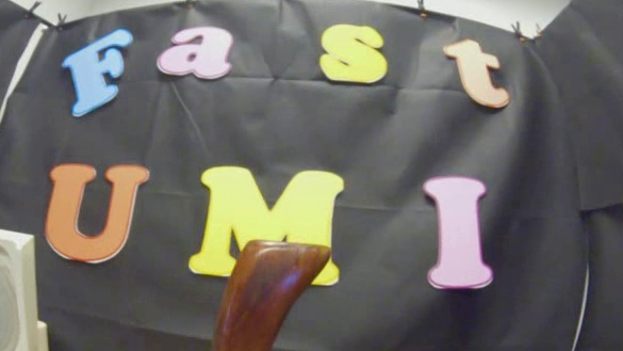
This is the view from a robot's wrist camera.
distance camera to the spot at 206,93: 88.0 centimeters
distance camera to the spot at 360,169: 83.1 centimeters
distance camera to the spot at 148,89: 87.7 centimeters
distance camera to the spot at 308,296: 70.7 centimeters
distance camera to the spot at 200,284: 70.3 centimeters
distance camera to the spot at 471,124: 87.0 centimeters
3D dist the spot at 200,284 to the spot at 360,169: 48.7 centimeters
